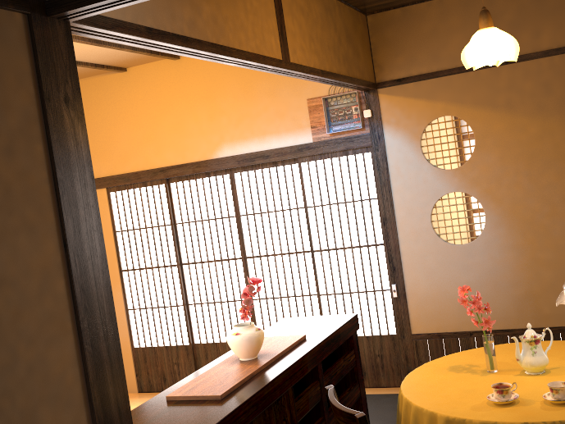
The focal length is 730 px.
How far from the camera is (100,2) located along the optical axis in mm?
2186

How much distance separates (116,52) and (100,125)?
1.13 m

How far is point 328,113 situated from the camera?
19.7 ft

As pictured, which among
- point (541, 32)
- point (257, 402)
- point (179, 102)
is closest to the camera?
point (257, 402)

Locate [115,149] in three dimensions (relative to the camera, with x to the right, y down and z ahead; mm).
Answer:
(-1578, -588, 6851)

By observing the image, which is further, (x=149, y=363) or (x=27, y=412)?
(x=149, y=363)

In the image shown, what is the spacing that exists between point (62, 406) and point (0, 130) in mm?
821

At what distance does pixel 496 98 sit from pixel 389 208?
1186 millimetres

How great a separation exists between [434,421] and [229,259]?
349cm

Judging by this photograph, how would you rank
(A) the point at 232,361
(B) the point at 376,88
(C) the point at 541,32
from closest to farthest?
(A) the point at 232,361, (C) the point at 541,32, (B) the point at 376,88

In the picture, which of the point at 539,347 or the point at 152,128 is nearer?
the point at 539,347

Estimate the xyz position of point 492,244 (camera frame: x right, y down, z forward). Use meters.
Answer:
(1.62, 0.25, 5.61)

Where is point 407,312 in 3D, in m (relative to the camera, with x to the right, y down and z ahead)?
(1.02, 0.81, 5.91)

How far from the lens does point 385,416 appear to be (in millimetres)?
5355

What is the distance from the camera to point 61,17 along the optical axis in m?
2.30

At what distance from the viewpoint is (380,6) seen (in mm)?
5598

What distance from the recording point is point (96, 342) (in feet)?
7.52

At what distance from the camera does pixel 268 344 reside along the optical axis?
382cm

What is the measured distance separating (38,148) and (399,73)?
4049 millimetres

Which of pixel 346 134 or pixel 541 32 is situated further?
pixel 346 134

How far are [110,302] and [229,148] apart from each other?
13.5 ft

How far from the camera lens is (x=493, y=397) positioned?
334 centimetres

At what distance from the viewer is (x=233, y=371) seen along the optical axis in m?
3.37
